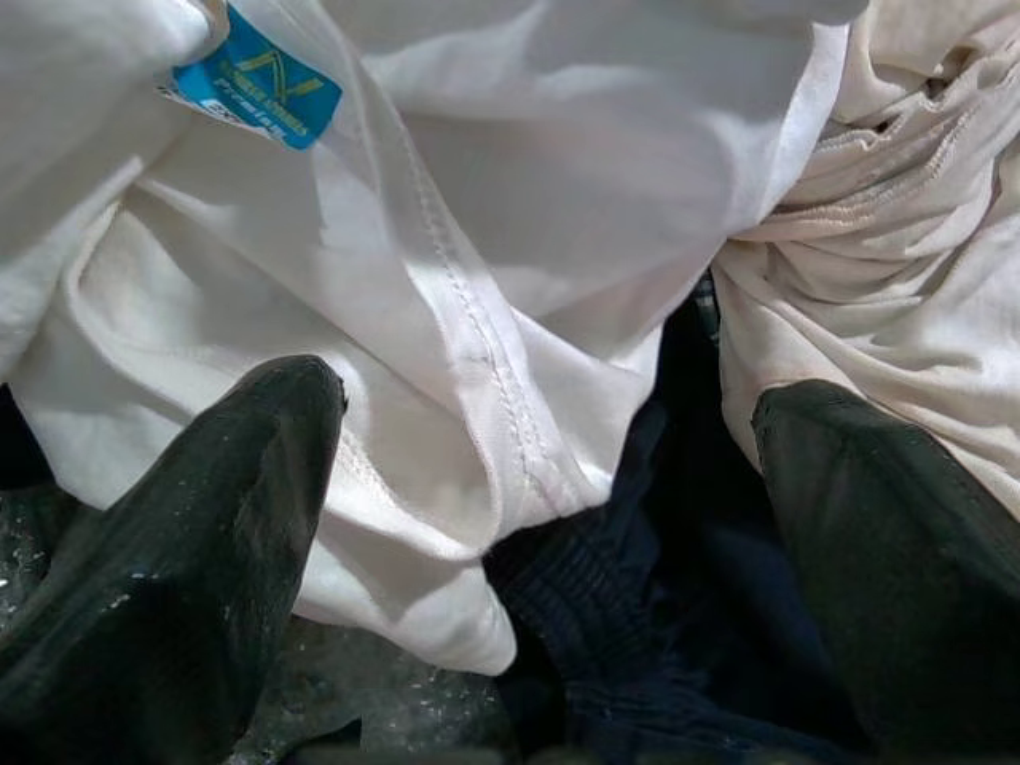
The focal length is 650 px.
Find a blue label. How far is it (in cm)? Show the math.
Pixel: (254, 75)
Edges: (231, 124), (286, 51)
Span in the image = √((286 - 231)² + (124 - 51)²) = 91 px
Physical span ≈ 1.9 cm
Depth = focal length × physical span / span in the image = 650 × 1.9 / 91 = 13.6 cm
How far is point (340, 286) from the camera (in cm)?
14.1
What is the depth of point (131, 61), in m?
0.120
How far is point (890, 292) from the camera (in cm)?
18.6
